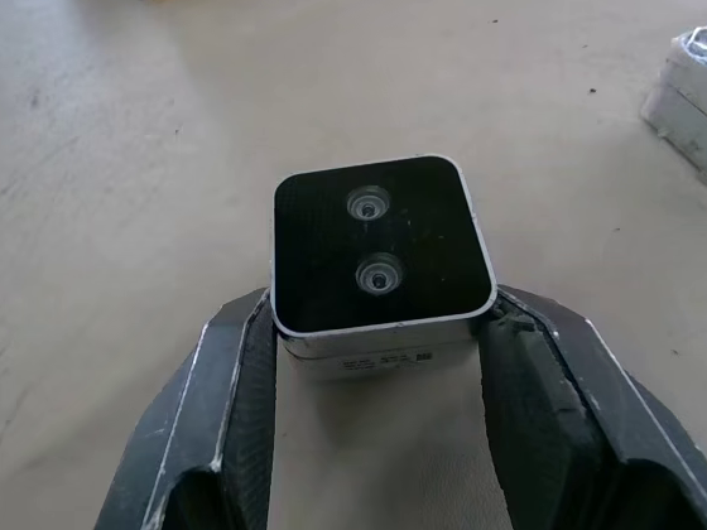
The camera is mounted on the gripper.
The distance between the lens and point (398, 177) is 4.1 in.
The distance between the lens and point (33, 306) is 5.1 in.
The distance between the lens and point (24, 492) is 4.0 in.
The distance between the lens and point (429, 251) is 3.6 in.
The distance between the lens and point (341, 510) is 3.6 in.
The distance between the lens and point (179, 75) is 7.4 in.
